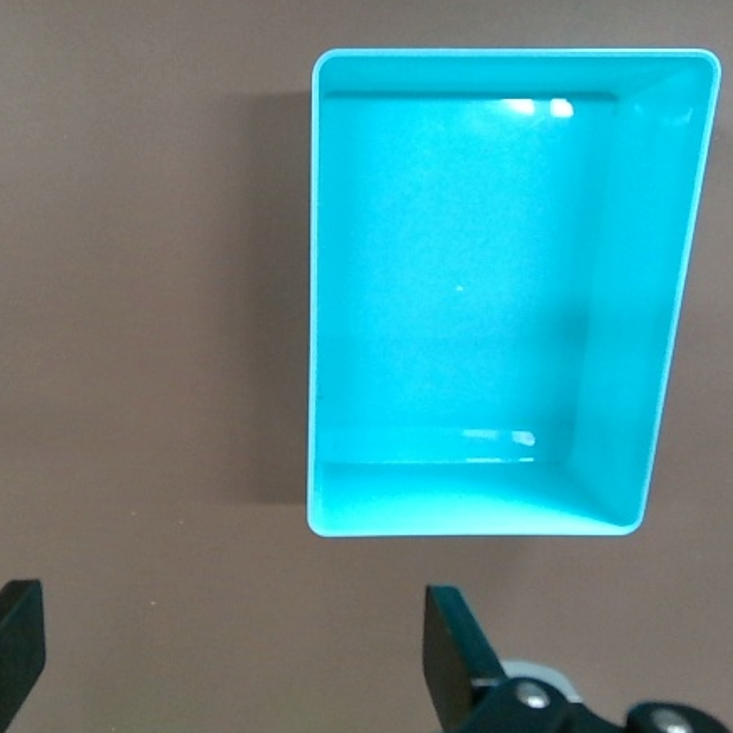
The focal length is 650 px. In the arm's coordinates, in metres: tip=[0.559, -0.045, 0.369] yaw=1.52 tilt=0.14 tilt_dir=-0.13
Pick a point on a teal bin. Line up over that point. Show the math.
Teal bin: at (507, 193)
Going straight down, the gripper lands at: (269, 319)
Error right in the image ≈ 0.184 m
Error up in the image ≈ 0.098 m
Image right, in the arm's axes = (cos(yaw), sin(yaw)) = (cos(1.52), sin(1.52)) = (0.051, 0.999)
Image up, in the arm's axes = (-sin(yaw), cos(yaw)) = (-0.999, 0.051)
Move = error right · image right + error up · image up = 0.184 · (0.051, 0.999) + 0.098 · (-0.999, 0.051) = (-0.089, 0.189) m
New position = tip + move = (0.559, -0.045) + (-0.089, 0.189) = (0.470, 0.144) m
Distance to move = √((-0.089)² + 0.189²) = 0.209 m
Lined up to begin with (within 0.02 m)? 0.209 ≥ 0.02, so no
